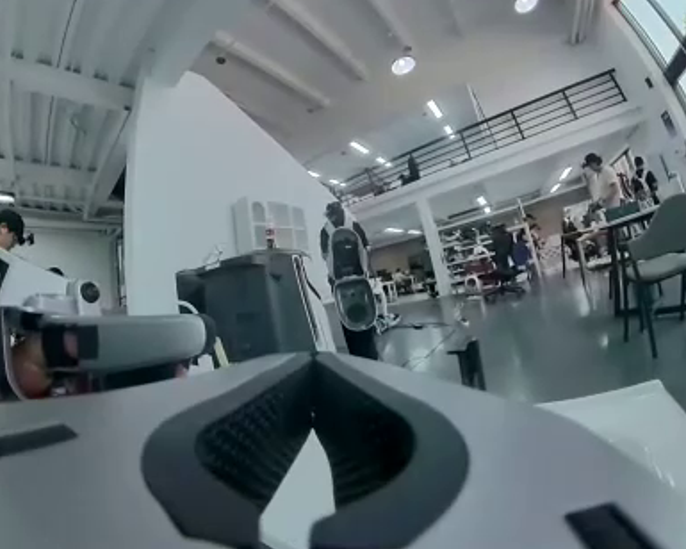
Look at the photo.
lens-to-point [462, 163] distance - 5.37 m
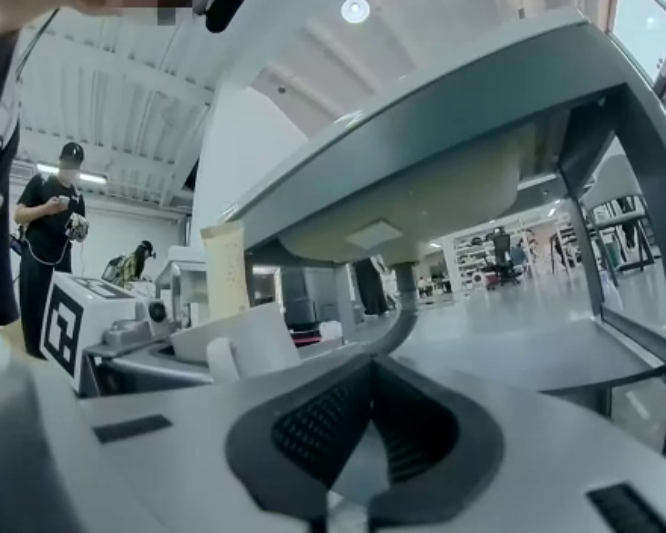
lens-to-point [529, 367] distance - 0.23 m
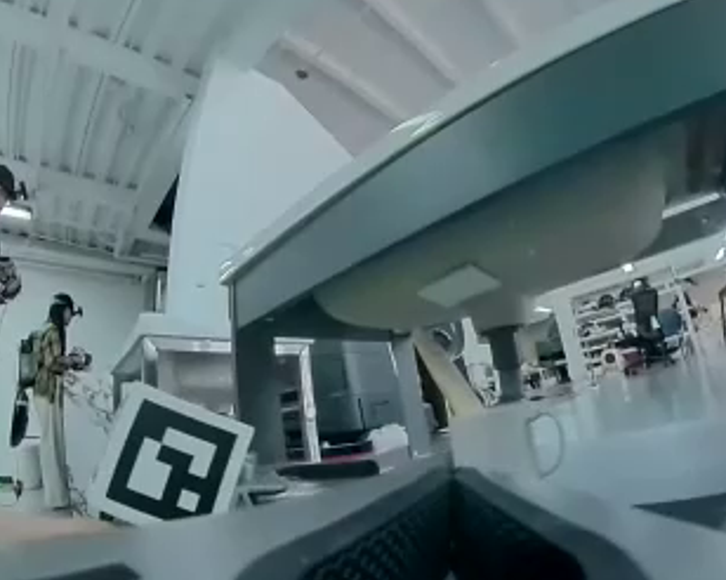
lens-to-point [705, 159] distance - 0.29 m
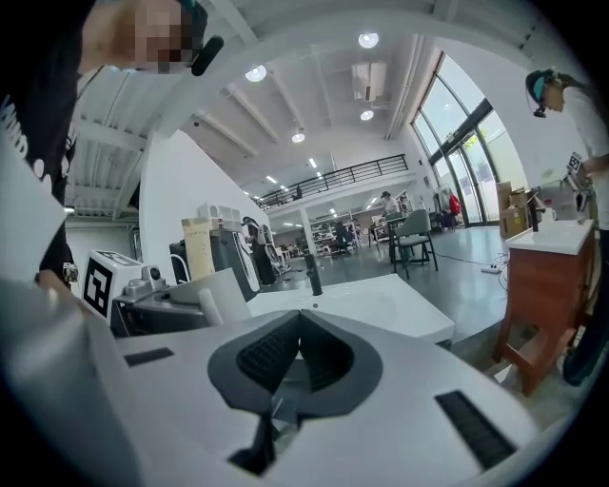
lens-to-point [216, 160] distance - 5.88 m
